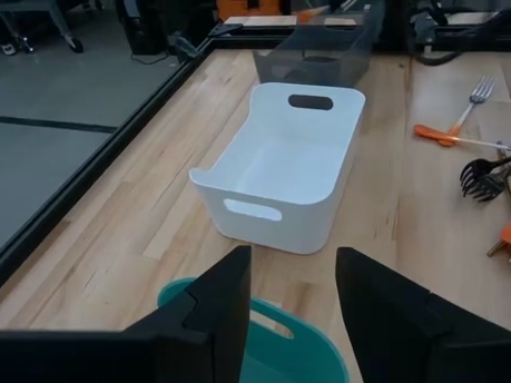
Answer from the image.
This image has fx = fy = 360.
| gripper tip distance to the white bin at (x=267, y=156) | 37 cm |
| axial distance tip to the teal bin at (x=292, y=366) | 11 cm |
| wrist-cam vertical offset from the tool axis to the teal bin at (x=292, y=366) | down 15 cm |
